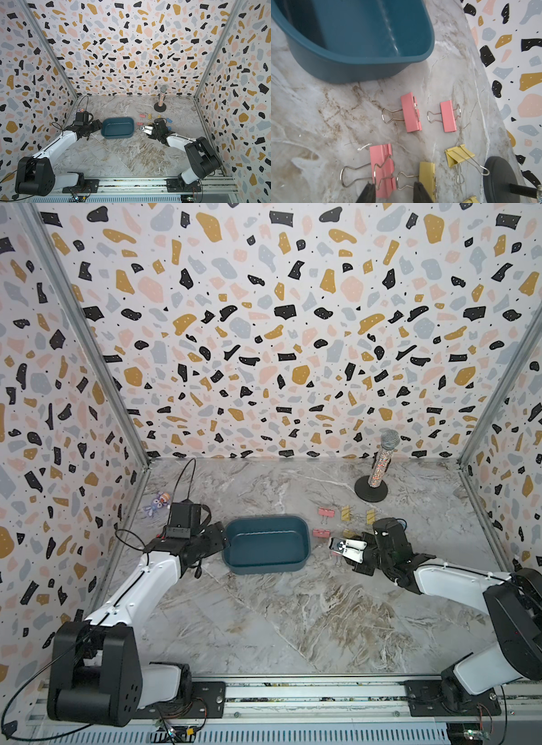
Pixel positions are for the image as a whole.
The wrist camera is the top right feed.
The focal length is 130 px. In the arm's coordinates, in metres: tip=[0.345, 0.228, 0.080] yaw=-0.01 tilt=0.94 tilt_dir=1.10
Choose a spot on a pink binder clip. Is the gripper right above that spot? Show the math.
Pink binder clip: pixel (382, 170)
Where the gripper would land: (364, 180)
Error right in the picture ≈ 0.014 m
Error up in the picture ≈ 0.010 m
Picture right, in the arm's axes = (cos(yaw), sin(yaw)) = (cos(-0.01), sin(-0.01)) = (1.000, -0.010)
Picture up, in the arm's axes = (-sin(yaw), cos(yaw)) = (0.010, 1.000)
Move = error right × picture right + error up × picture up = 0.014 × (1.000, -0.010) + 0.010 × (0.010, 1.000) = (0.014, 0.010) m
New position = tip + move = (0.345, 0.228) + (0.014, 0.010) = (0.359, 0.238) m
Length of the move = √(0.014² + 0.010²) = 0.017 m
Lined up (within 0.02 m)? 0.017 < 0.02, so yes
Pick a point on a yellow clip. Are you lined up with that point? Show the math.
Yellow clip: pixel (427, 174)
Where the gripper would land: (364, 180)
Error right in the picture ≈ 0.081 m
Error up in the picture ≈ 0.005 m
Picture right, in the arm's axes = (cos(yaw), sin(yaw)) = (cos(-0.01), sin(-0.01)) = (1.000, -0.010)
Picture up, in the arm's axes = (-sin(yaw), cos(yaw)) = (0.010, 1.000)
Move = error right × picture right + error up × picture up = 0.081 × (1.000, -0.010) + 0.005 × (0.010, 1.000) = (0.081, 0.004) m
New position = tip + move = (0.345, 0.228) + (0.081, 0.004) = (0.426, 0.232) m
Length of the move = √(0.081² + 0.004²) = 0.081 m
Lined up (within 0.02 m)? 0.081 ≥ 0.02, so no
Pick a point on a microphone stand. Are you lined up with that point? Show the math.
Microphone stand: pixel (500, 191)
Where the gripper would land: (364, 180)
Error right in the picture ≈ 0.259 m
Error up in the picture ≈ -0.026 m
Picture right, in the arm's axes = (cos(yaw), sin(yaw)) = (cos(-0.01), sin(-0.01)) = (1.000, -0.010)
Picture up, in the arm's axes = (-sin(yaw), cos(yaw)) = (0.010, 1.000)
Move = error right × picture right + error up × picture up = 0.259 × (1.000, -0.010) + (-0.026) × (0.010, 1.000) = (0.259, -0.029) m
New position = tip + move = (0.345, 0.228) + (0.259, -0.029) = (0.604, 0.199) m
Length of the move = √(0.259² + (-0.029)²) = 0.261 m
Lined up (within 0.02 m)? 0.261 ≥ 0.02, so no
